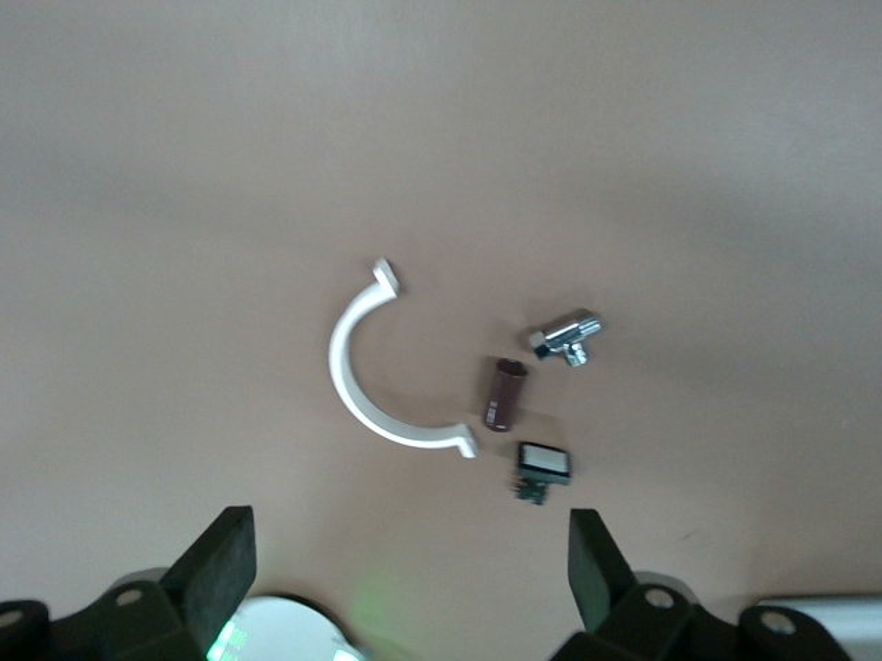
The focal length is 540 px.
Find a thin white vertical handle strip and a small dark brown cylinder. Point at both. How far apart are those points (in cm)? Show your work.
Thin white vertical handle strip: at (381, 292), depth ≈ 45.5 cm
Small dark brown cylinder: at (510, 378), depth ≈ 46.9 cm
Offset across the image ≈ 13.4 cm
Depth offset = 46.9 - 45.5 = 1.4 cm
Distance = √(offset across the image² + depth offset²) = √(13.4² + 1.4²) = 13.5 cm
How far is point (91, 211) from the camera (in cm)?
47.1
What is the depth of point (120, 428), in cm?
56.9
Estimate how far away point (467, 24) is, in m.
0.382
